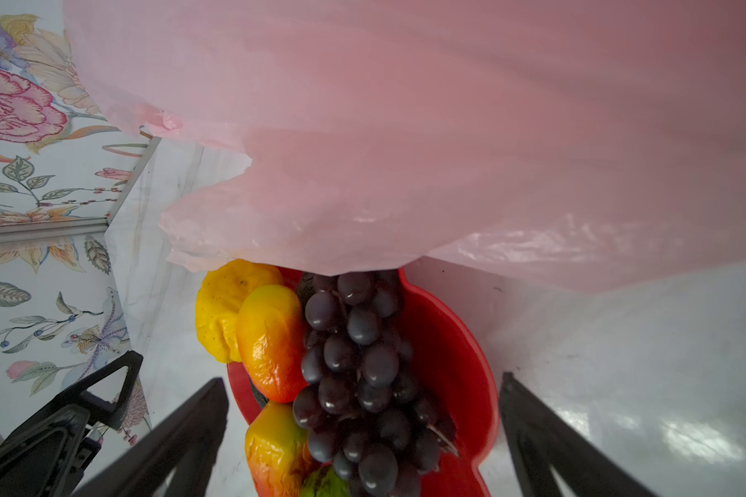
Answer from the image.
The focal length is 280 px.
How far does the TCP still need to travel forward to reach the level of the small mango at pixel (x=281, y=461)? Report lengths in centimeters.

3.0 cm

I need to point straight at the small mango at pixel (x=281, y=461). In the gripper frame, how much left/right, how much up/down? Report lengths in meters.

Left: 0.046 m, then down: 0.099 m

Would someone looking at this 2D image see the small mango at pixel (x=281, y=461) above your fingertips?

No

